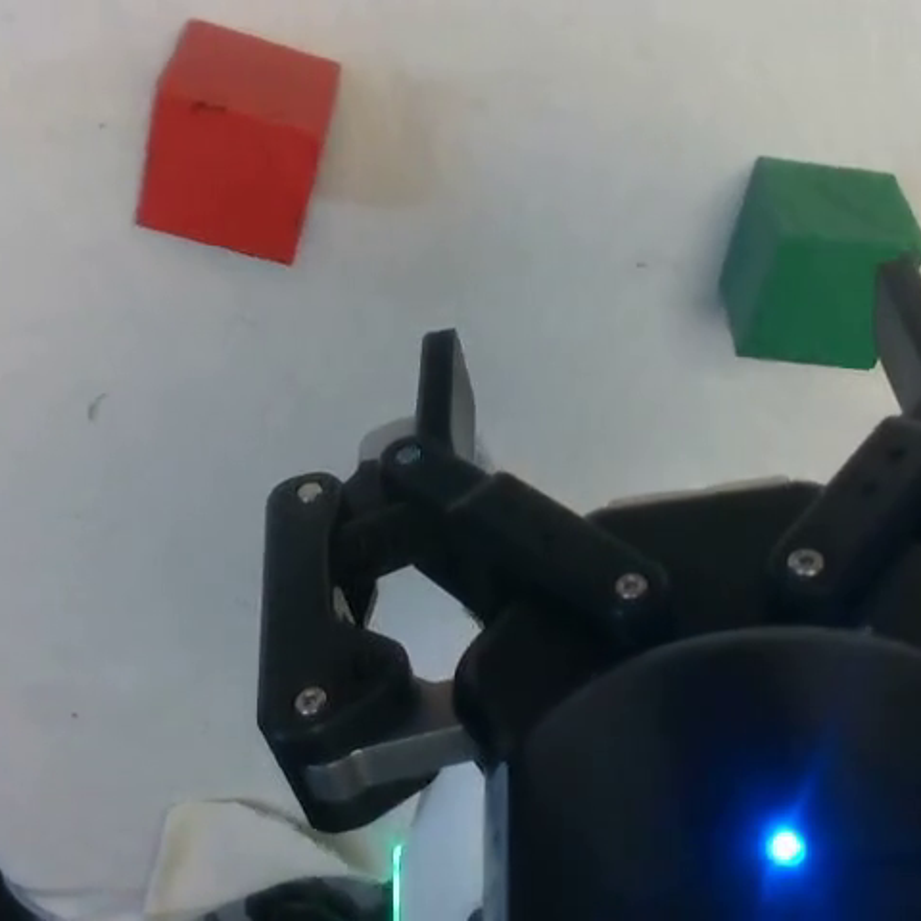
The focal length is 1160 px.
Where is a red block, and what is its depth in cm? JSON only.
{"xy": [242, 110], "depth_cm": 33.7}
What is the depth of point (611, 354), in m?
0.45
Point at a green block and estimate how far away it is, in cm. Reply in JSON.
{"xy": [814, 235], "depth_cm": 36.6}
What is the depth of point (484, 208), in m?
0.41
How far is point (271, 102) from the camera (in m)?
0.35
